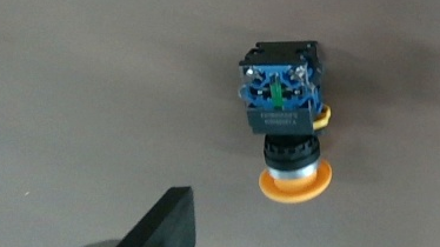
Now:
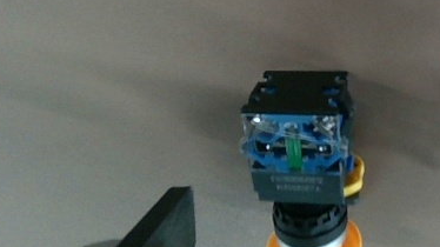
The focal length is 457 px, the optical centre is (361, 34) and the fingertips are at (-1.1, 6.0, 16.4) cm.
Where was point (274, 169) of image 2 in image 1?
[263, 108]
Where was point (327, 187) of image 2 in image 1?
[300, 120]
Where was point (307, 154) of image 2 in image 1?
[286, 96]
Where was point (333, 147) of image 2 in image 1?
[304, 89]
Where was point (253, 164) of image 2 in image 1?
[248, 105]
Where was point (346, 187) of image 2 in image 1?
[315, 122]
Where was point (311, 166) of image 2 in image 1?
[288, 104]
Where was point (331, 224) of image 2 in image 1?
[306, 152]
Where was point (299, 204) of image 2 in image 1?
[281, 135]
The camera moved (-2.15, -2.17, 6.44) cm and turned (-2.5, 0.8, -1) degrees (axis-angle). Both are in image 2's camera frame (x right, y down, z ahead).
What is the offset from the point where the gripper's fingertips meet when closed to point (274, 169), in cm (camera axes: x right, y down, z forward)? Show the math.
In image 1: (263, 108)
Lens distortion: small
With the camera's turn undone = (263, 108) rotated by (2.5, -0.8, 1) degrees = (256, 86)
Shift in y = 86 − 169 = -83 px
Pixels from centre = 86 − 34 = 52 px
Depth = (focal length × move down − pixels from centre × move ahead) ÷ shift = (457 × (-2.17) − 52 × 6.44) ÷ (-83) = (-991.69 − 334.88) ÷ (-83) = -1326.57 ÷ (-83) = 16.0 cm
Right of the camera = (x − centre x) × depth ÷ focal length = (274 − 361) × 16.0 ÷ 457 = -3.0 cm
Down from the camera = (y − centre y) × depth ÷ focal length = (169 − 34) × 16.0 ÷ 457 = 4.7 cm
From the fingertips = (right, down, depth) − fingertips = (-3.0, 4.7, 16.0) − (-1.1, 6.0, 16.4) = (-1.9, -1.3, -0.4) cm
Between the fingers? maybe
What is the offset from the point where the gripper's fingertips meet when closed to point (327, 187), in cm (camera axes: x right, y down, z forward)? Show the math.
In image 1: (300, 120)
Lens distortion: small
With the camera's turn undone = (300, 120) rotated by (2.5, -0.8, 1) degrees = (293, 99)
Shift in y = 99 − 187 = -88 px
Pixels from centre = 99 − 34 = 65 px
Depth = (focal length × move down − pixels from centre × move ahead) ÷ shift = (457 × (-2.17) − 65 × 6.44) ÷ (-88) = (-991.69 − 418.6) ÷ (-88) = -1410.29 ÷ (-88) = 16.0 cm
Right of the camera = (x − centre x) × depth ÷ focal length = (327 − 361) × 16.0 ÷ 457 = -1.2 cm
Down from the camera = (y − centre y) × depth ÷ focal length = (187 − 34) × 16.0 ÷ 457 = 5.4 cm
From the fingertips = (right, down, depth) − fingertips = (-1.2, 5.4, 16.0) − (-1.1, 6.0, 16.4) = (-0.1, -0.6, -0.4) cm
Between the fingers? yes
